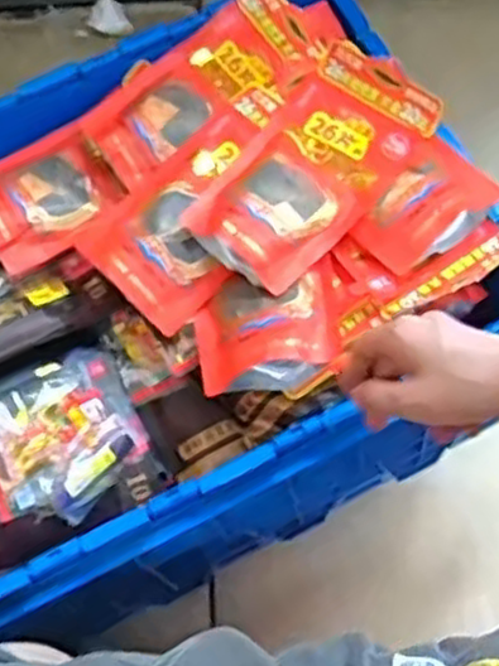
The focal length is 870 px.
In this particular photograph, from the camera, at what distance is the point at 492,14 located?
50.93 inches

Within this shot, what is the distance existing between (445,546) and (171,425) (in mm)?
397

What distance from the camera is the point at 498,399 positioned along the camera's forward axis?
0.495 meters

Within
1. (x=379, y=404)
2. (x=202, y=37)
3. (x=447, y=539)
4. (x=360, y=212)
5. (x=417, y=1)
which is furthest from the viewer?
(x=417, y=1)

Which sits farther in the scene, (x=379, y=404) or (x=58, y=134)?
(x=58, y=134)

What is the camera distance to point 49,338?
74.0 cm

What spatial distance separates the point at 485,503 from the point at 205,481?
0.437m

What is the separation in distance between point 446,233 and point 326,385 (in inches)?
6.21

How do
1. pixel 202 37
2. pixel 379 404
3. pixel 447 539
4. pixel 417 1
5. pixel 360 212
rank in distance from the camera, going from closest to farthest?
pixel 379 404
pixel 360 212
pixel 202 37
pixel 447 539
pixel 417 1

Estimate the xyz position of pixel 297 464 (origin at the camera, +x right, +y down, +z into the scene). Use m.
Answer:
(0.036, 0.097, 0.661)

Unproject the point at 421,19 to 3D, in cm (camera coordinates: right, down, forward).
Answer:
(28.5, -52.1, 139.0)

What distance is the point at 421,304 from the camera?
671mm

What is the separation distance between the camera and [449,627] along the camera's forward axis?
97.3cm

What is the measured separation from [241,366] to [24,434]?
0.581 ft

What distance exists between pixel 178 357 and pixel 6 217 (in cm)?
19.2

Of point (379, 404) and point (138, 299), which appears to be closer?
point (379, 404)

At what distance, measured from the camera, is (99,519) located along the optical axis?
70.9 cm

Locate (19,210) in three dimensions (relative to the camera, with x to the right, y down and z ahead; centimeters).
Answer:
(-19.6, -10.6, 75.0)

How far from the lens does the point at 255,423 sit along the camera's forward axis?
68.8 centimetres

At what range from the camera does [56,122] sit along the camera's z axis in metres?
0.790

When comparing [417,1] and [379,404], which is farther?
[417,1]

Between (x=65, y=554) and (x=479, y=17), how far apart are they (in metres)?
1.061

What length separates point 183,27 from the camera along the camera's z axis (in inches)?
31.56
